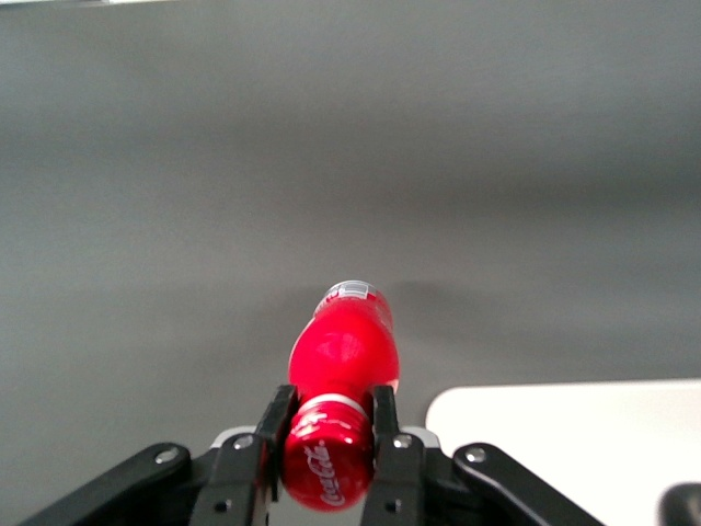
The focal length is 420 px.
What's the camera depth reading for the bottle seen at (342, 351)? about 16.4 cm
Estimate the distance between the camera and the point at (365, 307). about 20.2 cm
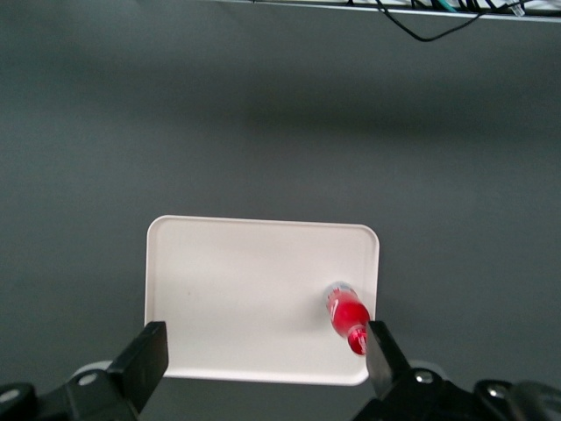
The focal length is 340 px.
What's the camera depth reading for the point at (513, 196)? about 54.7 cm
Estimate the distance between the camera and the tray seen at (246, 289). about 54.6 cm
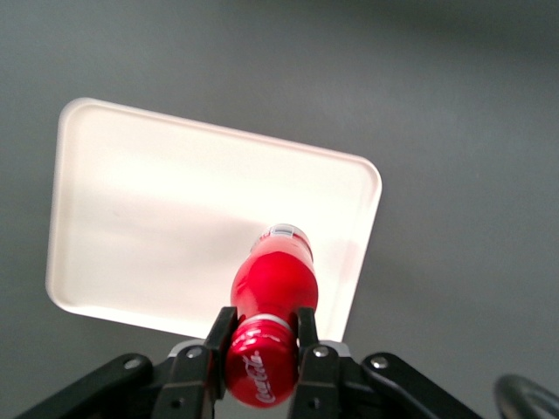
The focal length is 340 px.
What's the camera depth reading for the tray seen at (157, 209)? about 40.6 cm
Estimate the distance between the camera and the coke bottle seen at (271, 305). about 14.5 cm
